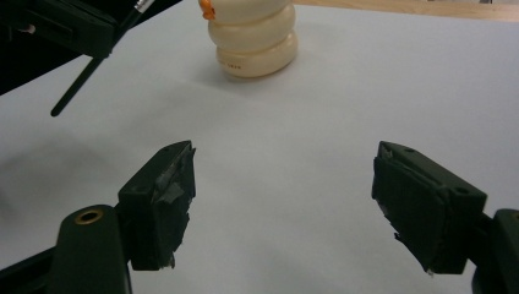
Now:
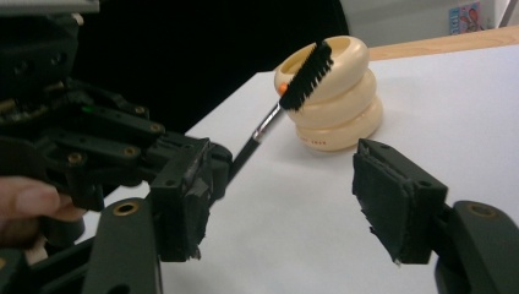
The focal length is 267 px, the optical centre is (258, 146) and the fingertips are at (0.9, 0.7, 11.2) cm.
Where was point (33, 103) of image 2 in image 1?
out of view
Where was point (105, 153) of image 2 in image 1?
out of view
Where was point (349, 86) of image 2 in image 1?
[269, 13]
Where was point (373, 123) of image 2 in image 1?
[287, 57]
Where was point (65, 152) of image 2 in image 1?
out of view
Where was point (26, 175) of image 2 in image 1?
out of view
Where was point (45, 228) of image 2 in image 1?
out of view
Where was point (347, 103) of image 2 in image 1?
[264, 31]
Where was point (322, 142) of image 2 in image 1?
[237, 67]
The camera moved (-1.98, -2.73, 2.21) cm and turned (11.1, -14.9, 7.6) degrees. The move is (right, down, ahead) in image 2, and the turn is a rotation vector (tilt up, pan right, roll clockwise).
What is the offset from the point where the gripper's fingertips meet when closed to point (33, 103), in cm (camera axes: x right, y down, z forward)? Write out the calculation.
In image 1: out of view, so can't triangulate
Estimated depth ≈ 13.8 cm
Right of the camera ≈ -11.8 cm
Down from the camera ≈ -2.3 cm
Offset = (right, down, depth) − fingertips = (-11.8, -2.3, 13.8) − (0.9, 0.7, 11.2) = (-12.7, -3.0, 2.6) cm
Would the fingertips close on that exact spot? no
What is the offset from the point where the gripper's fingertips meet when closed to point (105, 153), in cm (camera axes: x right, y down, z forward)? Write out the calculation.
In image 1: out of view, so can't triangulate
Estimated depth ≈ 12.3 cm
Right of the camera = (x − centre x) × depth / focal length = (105 − 258) × 12.3 / 267 = -7.0 cm
Down from the camera = (y − centre y) × depth / focal length = (153 − 146) × 12.3 / 267 = 0.3 cm
Offset = (right, down, depth) − fingertips = (-7.0, 0.3, 12.3) − (0.9, 0.7, 11.2) = (-7.9, -0.4, 1.1) cm
Would the fingertips close on that exact spot? no
